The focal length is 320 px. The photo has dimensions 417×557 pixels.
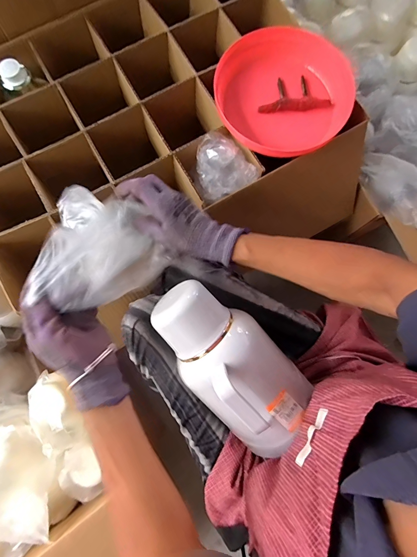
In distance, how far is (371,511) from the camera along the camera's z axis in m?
0.203

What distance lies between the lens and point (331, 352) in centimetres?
49.8

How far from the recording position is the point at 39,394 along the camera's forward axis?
63.9cm

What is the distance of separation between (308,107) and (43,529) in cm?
87.4

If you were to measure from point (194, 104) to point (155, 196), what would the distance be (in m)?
0.343

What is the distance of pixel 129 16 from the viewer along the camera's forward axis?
66.9 cm

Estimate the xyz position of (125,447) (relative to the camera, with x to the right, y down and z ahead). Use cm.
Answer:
(-8.7, 17.8, 33.9)

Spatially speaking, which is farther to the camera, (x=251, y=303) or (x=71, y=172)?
(x=71, y=172)

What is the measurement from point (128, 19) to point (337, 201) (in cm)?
58.3

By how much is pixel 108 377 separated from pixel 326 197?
555 mm

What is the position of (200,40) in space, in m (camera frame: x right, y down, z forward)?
(-0.016, -0.507, 0.684)

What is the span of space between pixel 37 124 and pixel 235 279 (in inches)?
19.42

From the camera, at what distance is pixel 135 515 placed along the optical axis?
30.7 centimetres

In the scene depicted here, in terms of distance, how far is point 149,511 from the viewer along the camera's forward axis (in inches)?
12.23

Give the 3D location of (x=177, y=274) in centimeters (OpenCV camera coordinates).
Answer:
(-4.6, -0.5, 47.1)

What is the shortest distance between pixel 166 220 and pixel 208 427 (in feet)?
0.990

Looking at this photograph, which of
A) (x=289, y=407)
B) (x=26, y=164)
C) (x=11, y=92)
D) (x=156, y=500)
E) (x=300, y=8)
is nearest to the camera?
(x=156, y=500)

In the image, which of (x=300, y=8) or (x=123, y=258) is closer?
(x=123, y=258)

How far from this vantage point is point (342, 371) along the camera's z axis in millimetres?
476

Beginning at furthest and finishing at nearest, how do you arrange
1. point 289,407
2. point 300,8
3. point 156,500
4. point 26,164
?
1. point 300,8
2. point 26,164
3. point 289,407
4. point 156,500

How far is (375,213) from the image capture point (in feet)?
2.299

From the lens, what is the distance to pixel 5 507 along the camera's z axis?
536 millimetres

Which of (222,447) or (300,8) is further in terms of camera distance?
(300,8)
